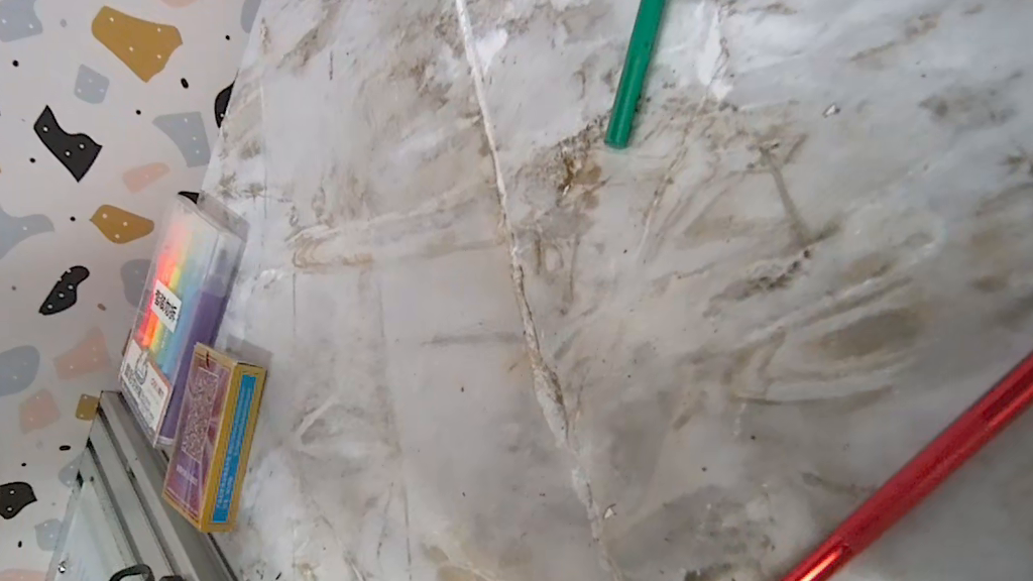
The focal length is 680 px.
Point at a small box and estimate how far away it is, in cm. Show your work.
Position in the image: (222, 384)
Opposite edges: (195, 524), (229, 357)
Size in the image = sqrt((229 - 195)^2 + (524 - 357)^2) = 170 px
Physical size: about 8.9 cm
Distance from the camera = focal length * physical size / size in the image = 680 * 8.9 / 170 = 35.6 cm
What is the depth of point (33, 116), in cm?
46.1
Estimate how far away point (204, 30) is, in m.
0.501
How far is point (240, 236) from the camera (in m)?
0.426
